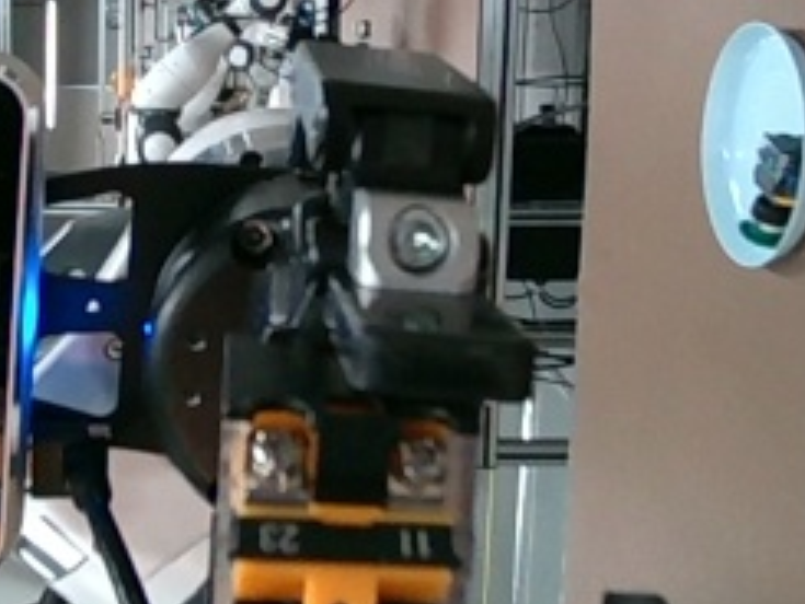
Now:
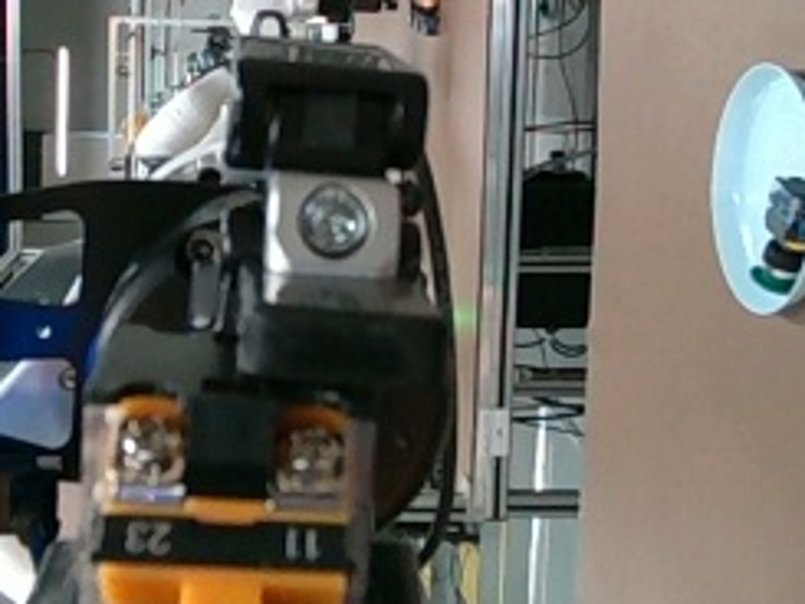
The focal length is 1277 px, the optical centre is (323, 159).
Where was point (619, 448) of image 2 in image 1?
[609, 400]
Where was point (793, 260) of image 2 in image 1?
[780, 215]
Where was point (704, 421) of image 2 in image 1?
[692, 371]
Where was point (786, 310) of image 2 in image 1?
[773, 263]
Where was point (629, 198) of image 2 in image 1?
[620, 155]
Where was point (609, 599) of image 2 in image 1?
[597, 543]
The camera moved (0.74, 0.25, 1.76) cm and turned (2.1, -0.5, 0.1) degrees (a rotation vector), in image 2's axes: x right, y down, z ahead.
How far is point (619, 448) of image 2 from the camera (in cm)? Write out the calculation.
Match in image 1: (609, 400)
Lens distortion: small
Corrected for the turn = (609, 400) rotated by (-2.1, 0.5, -0.1) degrees = (623, 449)
Shift in x = 623 - 619 = 4 px, too small to triangulate
Depth by eye ≈ 132.1 cm
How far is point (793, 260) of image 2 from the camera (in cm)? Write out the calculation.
Match in image 1: (780, 215)
Lens distortion: small
Corrected for the turn = (780, 215) rotated by (-2.1, 0.5, -0.1) degrees = (794, 261)
Shift in x = 794 - 793 = 1 px, too small to triangulate
Depth by eye ≈ 88.6 cm
